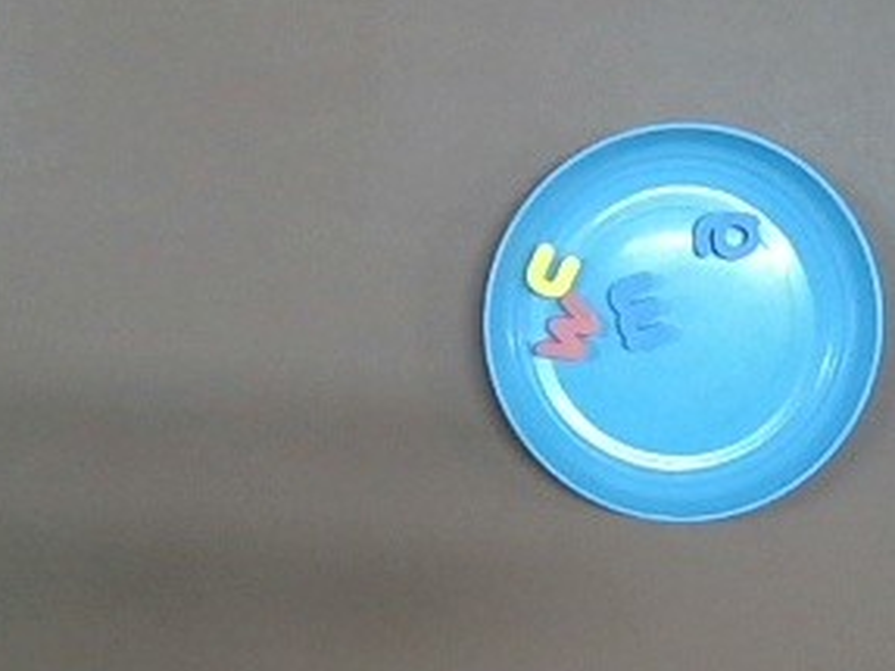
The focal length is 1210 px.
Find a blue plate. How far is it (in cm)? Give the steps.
Location: (687, 294)
Edges: (543, 462), (823, 182)
Size in the image = sqrt((823 - 543)^2 + (462 - 182)^2) = 396 px
True size: about 19.6 cm
Depth = focal length * true size / size in the image = 1210 * 19.6 / 396 = 59.9 cm
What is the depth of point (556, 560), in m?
0.635
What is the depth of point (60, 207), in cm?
61.7
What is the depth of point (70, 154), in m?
0.614
